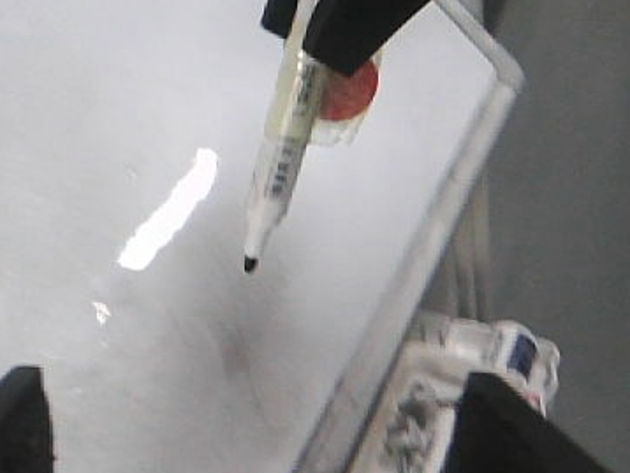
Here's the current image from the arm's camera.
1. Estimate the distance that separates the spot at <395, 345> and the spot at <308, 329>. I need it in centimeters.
Measured point to point, the spot at <395, 345> and the spot at <308, 329> are 4.9 cm apart.
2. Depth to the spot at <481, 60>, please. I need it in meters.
The depth of the spot at <481, 60> is 0.610 m.
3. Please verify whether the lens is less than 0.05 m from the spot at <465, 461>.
No.
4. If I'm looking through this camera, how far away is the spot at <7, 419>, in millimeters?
The estimated depth of the spot at <7, 419> from the camera is 93 mm.
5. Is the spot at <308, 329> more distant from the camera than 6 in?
Yes.
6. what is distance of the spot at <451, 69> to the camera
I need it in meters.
The spot at <451, 69> lies at roughly 0.579 m from the camera.
